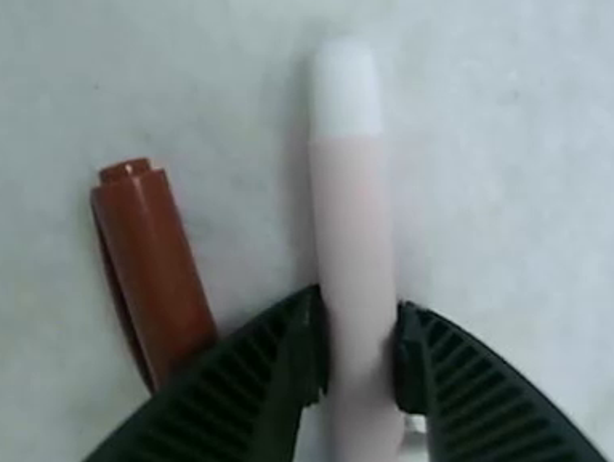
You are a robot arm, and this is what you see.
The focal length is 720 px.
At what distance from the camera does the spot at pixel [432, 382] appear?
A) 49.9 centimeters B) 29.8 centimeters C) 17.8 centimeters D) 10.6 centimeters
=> D
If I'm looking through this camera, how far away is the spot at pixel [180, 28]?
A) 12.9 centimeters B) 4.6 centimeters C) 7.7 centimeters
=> A
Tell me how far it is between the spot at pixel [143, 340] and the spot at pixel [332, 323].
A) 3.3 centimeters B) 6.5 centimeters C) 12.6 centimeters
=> A
